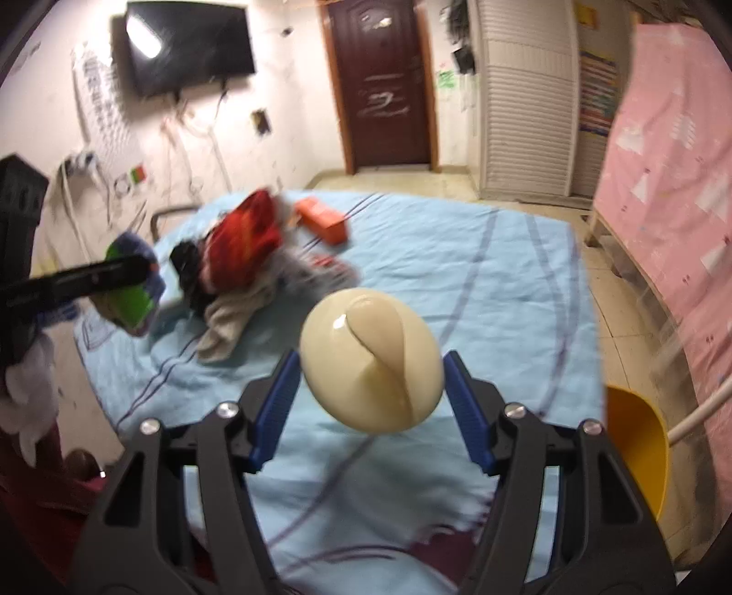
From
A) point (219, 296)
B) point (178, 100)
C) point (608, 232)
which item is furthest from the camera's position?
point (608, 232)

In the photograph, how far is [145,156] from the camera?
79.1 centimetres

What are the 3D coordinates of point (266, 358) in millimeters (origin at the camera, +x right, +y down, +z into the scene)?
(-72, 49, 184)

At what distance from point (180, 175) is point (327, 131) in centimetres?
172.3

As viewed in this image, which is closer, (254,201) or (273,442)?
(273,442)

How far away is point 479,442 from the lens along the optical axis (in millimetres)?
68

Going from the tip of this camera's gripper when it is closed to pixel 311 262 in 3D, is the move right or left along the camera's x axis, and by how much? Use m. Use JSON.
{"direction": "left", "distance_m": 0.041}

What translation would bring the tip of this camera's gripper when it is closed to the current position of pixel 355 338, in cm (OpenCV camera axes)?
(-0.7, -1.7, -1.8)

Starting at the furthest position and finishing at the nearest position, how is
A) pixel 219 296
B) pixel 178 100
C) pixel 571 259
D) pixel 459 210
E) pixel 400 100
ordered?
1. pixel 400 100
2. pixel 178 100
3. pixel 459 210
4. pixel 571 259
5. pixel 219 296

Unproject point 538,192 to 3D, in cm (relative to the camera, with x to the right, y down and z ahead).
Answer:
(128.6, -73.8, 180.2)

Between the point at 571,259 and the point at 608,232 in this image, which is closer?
the point at 571,259

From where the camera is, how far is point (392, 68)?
1937 mm

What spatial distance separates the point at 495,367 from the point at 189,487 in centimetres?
20.3

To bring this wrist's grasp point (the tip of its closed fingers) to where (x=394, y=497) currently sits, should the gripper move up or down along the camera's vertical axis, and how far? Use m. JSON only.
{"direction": "down", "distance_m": 0.065}

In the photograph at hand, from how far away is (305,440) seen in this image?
0.444 ft

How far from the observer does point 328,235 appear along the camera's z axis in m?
0.28

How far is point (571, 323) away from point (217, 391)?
0.26m

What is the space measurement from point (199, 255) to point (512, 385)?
0.819ft

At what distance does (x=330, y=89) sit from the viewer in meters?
2.07

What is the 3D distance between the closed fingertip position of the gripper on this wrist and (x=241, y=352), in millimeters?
114

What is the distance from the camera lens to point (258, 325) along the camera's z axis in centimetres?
20.9

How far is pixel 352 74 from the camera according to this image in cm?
199.9

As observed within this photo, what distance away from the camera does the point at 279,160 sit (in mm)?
1923

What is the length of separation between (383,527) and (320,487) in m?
0.04

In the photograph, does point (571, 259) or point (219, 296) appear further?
point (571, 259)

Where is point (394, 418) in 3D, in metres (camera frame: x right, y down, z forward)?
(0.009, 0.047, 0.095)

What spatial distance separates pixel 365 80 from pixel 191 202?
1.90m
